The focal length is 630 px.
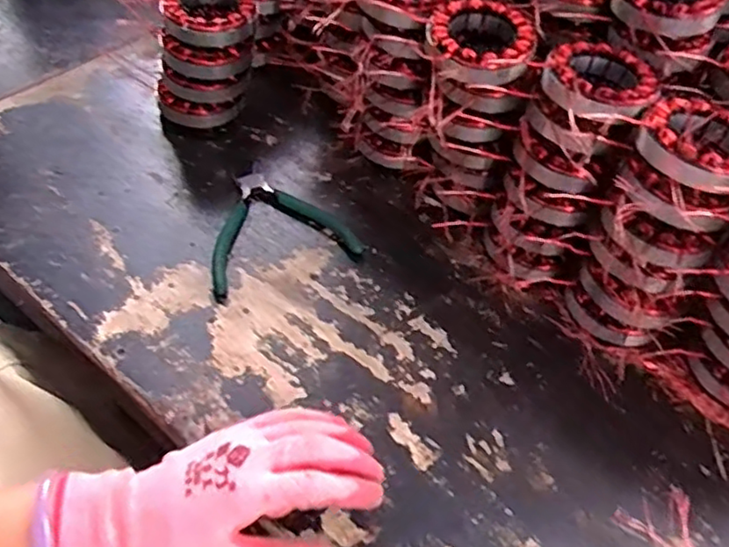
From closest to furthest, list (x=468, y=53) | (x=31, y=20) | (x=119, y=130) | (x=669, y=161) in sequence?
(x=669, y=161) → (x=468, y=53) → (x=119, y=130) → (x=31, y=20)

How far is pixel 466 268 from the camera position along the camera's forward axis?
1.889 ft

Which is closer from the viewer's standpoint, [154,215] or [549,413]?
[549,413]

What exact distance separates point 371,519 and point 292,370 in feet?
0.408

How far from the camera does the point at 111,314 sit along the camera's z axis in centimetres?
51.3

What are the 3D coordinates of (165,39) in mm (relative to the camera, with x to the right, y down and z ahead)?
(-190, -226, 598)

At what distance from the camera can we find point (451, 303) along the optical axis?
554 millimetres

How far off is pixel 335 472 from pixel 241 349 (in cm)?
15.3

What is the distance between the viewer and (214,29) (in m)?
0.569

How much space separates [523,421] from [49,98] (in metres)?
0.573

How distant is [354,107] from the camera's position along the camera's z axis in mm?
582

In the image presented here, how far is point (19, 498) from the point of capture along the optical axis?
376 mm

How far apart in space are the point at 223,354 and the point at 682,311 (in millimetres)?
360

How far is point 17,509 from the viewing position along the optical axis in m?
0.373

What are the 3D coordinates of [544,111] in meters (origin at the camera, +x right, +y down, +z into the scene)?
(0.141, -0.128, 0.477)

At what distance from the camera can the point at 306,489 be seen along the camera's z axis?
14.79 inches

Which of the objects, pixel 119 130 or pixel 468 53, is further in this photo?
pixel 119 130

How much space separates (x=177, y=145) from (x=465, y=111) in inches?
12.27

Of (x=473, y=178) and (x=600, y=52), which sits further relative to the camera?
(x=473, y=178)

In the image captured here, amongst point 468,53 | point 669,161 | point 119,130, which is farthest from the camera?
point 119,130

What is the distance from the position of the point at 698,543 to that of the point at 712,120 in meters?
0.303

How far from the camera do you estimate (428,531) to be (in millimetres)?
433

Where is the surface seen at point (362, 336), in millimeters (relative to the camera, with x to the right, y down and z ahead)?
(-1, 51, 524)
